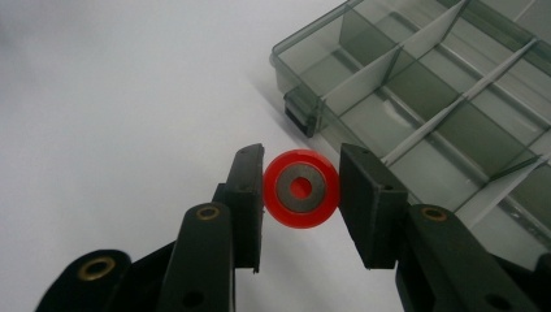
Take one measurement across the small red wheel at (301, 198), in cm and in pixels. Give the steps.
Real size ≈ 2.5 cm
Edge pixels: (301, 150), (301, 228)
Apparent size = 228 - 150 = 78 px
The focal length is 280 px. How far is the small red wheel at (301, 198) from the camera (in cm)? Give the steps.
Depth = focal length * real size / apparent size = 280 * 2.5 / 78 = 9.0 cm
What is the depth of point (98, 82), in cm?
22.9
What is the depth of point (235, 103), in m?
0.214
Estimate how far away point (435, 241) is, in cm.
5.8
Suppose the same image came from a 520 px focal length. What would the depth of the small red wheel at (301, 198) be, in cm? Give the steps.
Depth = focal length * real size / apparent size = 520 * 2.5 / 78 = 16.7 cm
